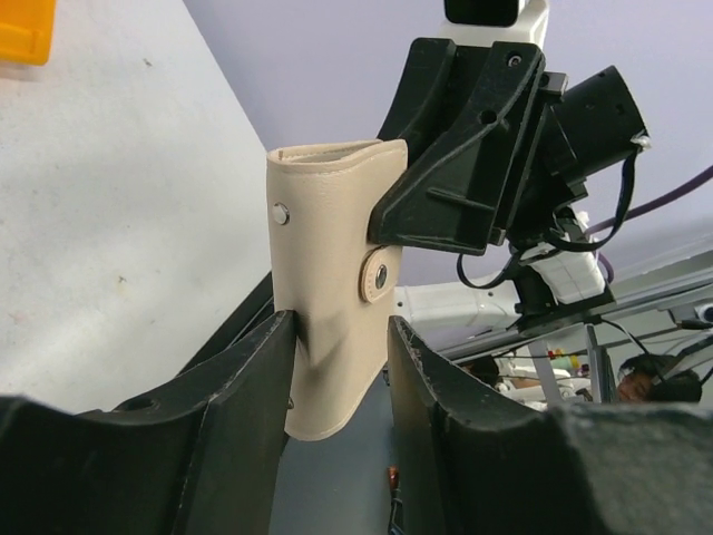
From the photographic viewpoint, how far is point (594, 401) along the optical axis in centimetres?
60.2

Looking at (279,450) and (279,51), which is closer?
(279,450)

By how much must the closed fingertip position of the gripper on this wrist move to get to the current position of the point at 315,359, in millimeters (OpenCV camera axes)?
(-8, 13, 4)

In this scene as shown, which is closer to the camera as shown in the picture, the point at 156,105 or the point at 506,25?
the point at 506,25

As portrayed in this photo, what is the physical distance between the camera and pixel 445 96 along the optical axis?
22.1cm

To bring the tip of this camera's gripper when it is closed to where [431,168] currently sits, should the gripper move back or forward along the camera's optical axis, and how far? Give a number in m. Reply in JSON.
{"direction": "forward", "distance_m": 0.031}

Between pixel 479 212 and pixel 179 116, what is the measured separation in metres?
0.50

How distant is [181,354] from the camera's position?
44.9cm

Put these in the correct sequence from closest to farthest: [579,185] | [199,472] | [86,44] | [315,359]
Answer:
[199,472]
[315,359]
[579,185]
[86,44]

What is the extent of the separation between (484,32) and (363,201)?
0.465 ft

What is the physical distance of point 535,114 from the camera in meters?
0.22

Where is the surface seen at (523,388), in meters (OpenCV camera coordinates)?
(0.553, 0.380, 1.429)

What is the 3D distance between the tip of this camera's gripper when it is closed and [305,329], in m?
0.01

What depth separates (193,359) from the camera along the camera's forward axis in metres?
0.46

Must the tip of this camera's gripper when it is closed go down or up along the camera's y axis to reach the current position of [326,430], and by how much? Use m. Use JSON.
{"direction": "down", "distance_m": 0.043}

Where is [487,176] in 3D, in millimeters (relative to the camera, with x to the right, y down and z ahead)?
(64, -46, 210)

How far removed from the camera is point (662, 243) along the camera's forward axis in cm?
78.2

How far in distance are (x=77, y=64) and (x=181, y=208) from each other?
0.18 metres

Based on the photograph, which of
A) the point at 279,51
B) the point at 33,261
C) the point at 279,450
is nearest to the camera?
the point at 279,450

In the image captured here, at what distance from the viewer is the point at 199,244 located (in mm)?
531

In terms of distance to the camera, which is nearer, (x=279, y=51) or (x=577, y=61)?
(x=577, y=61)

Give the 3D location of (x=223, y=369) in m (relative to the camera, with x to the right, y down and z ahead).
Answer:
(-0.028, 0.021, 0.093)

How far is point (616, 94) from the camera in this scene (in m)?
0.26

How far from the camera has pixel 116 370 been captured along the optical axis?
379 mm

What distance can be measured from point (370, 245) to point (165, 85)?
535mm

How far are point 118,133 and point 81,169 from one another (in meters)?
0.08

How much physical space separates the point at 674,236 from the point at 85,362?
35.70 inches
